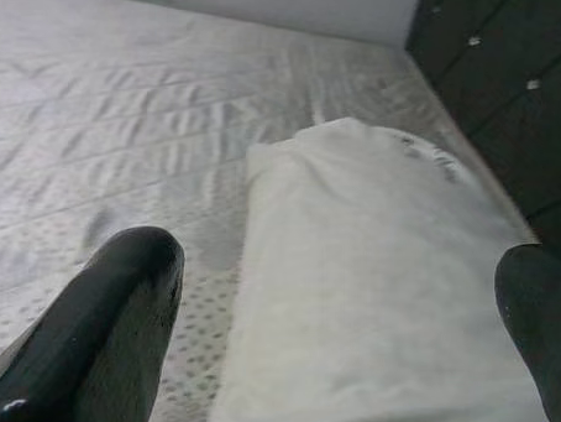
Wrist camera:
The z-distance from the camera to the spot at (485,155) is 0.977 meters.
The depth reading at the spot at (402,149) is 0.655 meters.
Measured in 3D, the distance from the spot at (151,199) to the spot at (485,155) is 0.644 meters.
